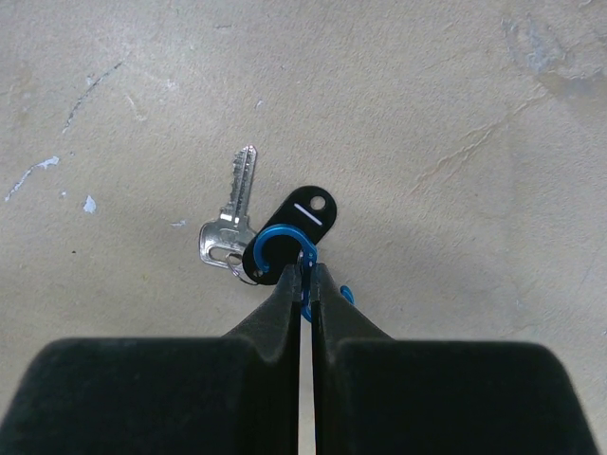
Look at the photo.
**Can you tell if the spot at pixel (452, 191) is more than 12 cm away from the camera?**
yes

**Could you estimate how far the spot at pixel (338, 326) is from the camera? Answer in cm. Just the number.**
8.5

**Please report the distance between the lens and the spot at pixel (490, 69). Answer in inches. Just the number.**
5.5

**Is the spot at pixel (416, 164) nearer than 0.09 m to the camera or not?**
no

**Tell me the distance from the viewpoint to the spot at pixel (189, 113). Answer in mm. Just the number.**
143

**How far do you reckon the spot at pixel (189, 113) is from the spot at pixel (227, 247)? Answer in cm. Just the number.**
5.6

